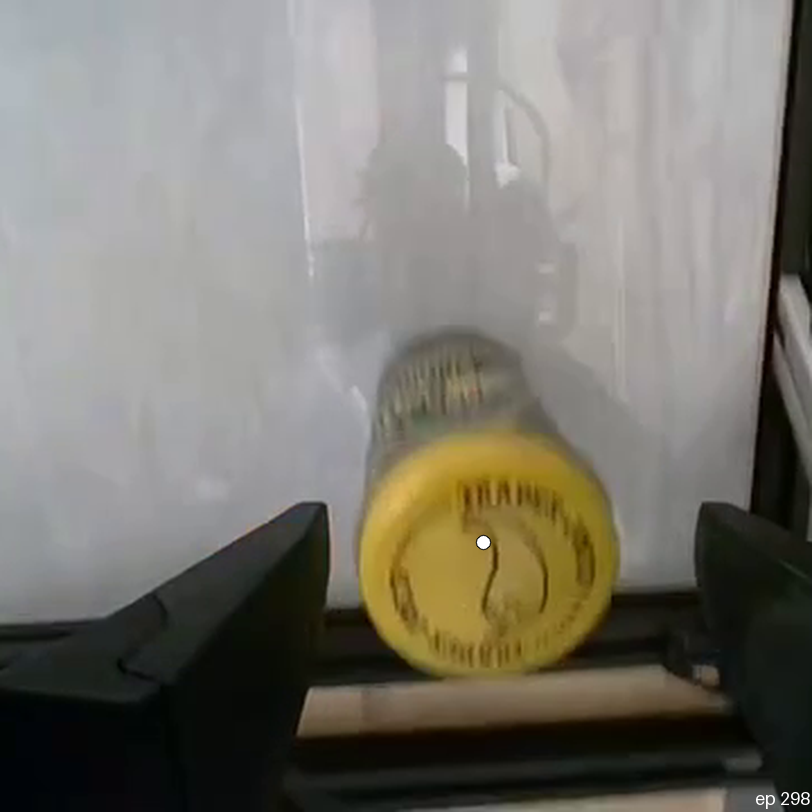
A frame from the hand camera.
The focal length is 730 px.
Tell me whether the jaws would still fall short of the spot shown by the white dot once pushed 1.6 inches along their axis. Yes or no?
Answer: No.
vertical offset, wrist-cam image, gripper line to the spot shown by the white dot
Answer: Down 0.4 inches.
